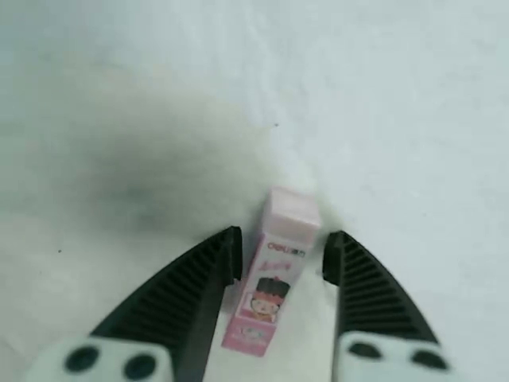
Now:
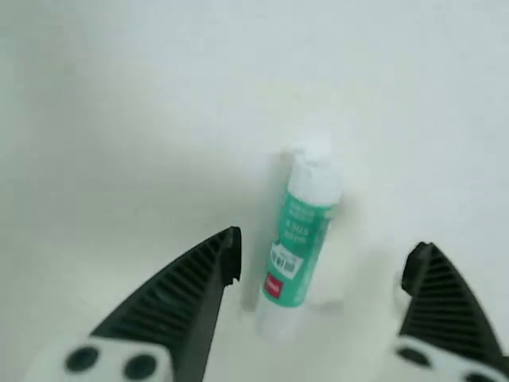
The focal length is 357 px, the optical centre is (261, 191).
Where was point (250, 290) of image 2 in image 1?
out of view
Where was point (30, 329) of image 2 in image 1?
out of view
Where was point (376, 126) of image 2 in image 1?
out of view
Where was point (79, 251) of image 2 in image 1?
out of view
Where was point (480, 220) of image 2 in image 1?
out of view
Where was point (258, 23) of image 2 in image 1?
out of view
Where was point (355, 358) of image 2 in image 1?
out of view
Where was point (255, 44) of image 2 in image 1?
out of view
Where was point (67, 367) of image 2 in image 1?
on the gripper
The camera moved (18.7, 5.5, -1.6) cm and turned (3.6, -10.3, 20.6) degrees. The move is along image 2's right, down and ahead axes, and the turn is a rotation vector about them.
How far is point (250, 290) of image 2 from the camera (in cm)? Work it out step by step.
Same point in image 1: out of view, so can't triangulate
Estimated depth ≈ 16.9 cm
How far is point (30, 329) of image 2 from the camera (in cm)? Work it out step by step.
Same point in image 1: out of view, so can't triangulate
Estimated depth ≈ 18.3 cm
